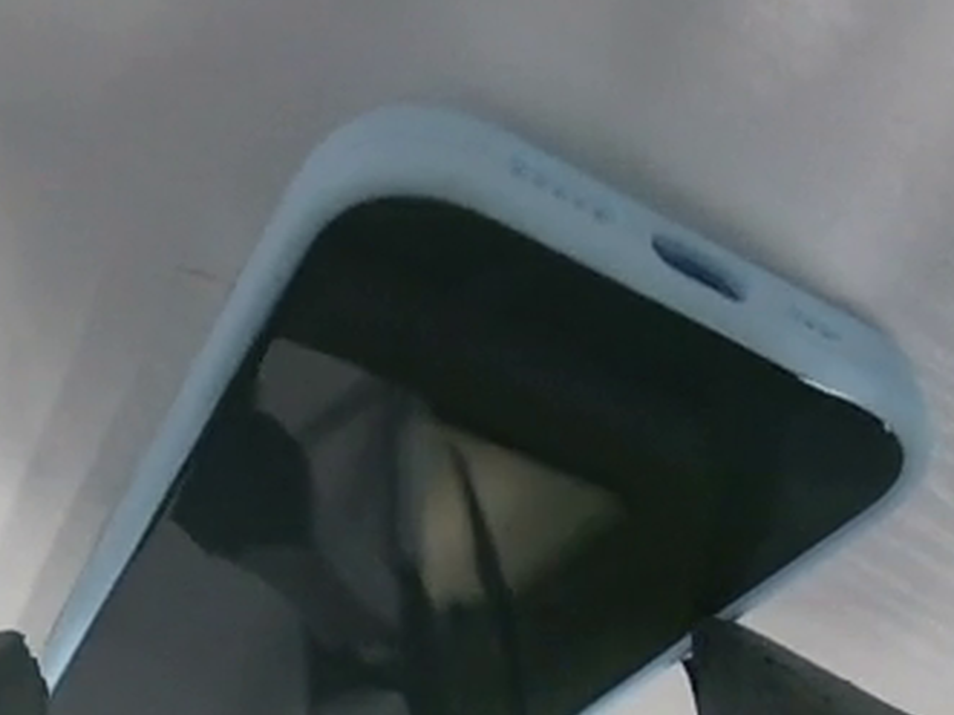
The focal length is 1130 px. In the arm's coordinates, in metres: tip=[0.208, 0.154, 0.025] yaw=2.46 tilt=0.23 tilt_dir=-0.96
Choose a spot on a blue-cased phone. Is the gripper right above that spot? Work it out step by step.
Blue-cased phone: pixel (462, 511)
Where the gripper would land: (379, 603)
Offset right in the image ≈ 0.010 m
Offset up in the image ≈ 0.020 m
Image right, in the arm's axes = (cos(yaw), sin(yaw)) = (cos(2.46), sin(2.46)) = (-0.777, 0.630)
Image up, in the arm's axes = (-sin(yaw), cos(yaw)) = (-0.630, -0.777)
Move = offset right × image right + offset up × image up = 0.010 × (-0.777, 0.630) + 0.020 × (-0.630, -0.777) = (-0.020, -0.009) m
Goal = tip + move = (0.208, 0.154) + (-0.020, -0.009) = (0.188, 0.145) m
Length of the move = √((-0.020)² + (-0.009)²) = 0.022 m
Lined up (within 0.02 m)? 0.022 ≥ 0.02, so no
